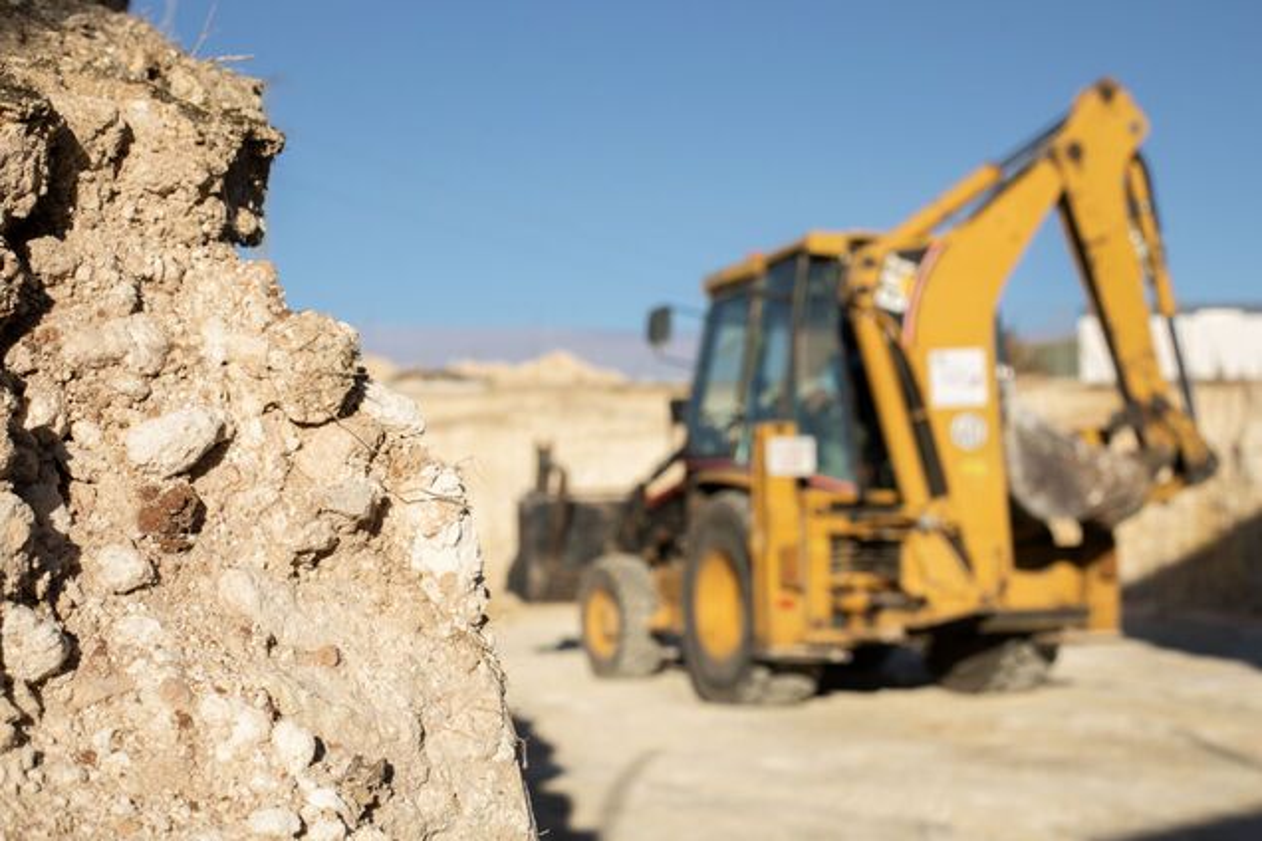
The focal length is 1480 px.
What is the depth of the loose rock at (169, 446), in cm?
265.8
